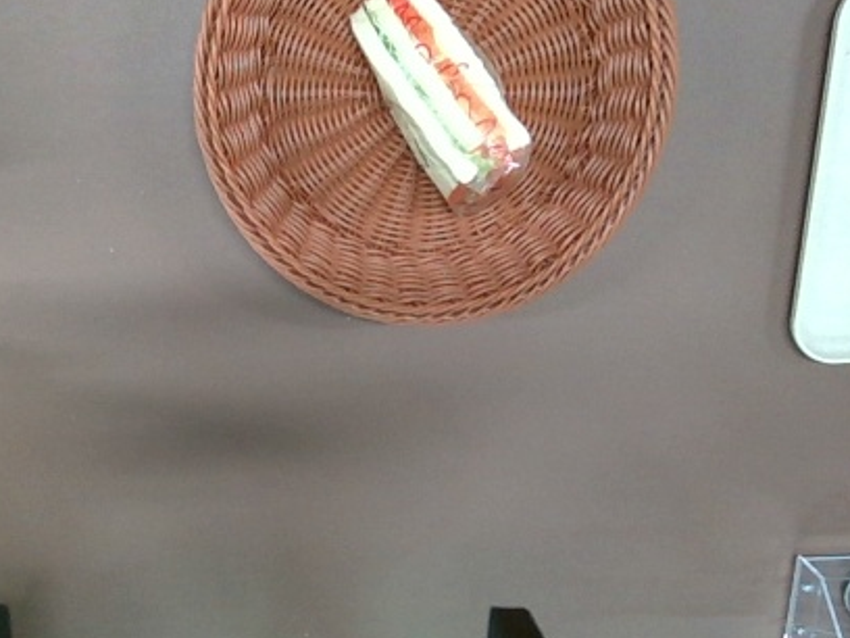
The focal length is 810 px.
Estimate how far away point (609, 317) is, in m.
0.591
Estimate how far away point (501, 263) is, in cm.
54.6
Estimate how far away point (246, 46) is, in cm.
51.1
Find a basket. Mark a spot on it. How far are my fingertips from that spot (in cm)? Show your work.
Where the fingertips would meet: at (256, 620), depth ≈ 16.3 cm
Basket: at (292, 163), depth ≈ 54.9 cm
Forward = object depth - fingertip depth = 54.9 - 16.3 = 38.6 cm
Right of the fingertips ≈ -0.4 cm
Down from the fingertips ≈ -18.6 cm
Straight-line distance = √(forward² + right² + down²) = √(38.6² + (-0.4)² + (-18.6)²) = 42.8 cm
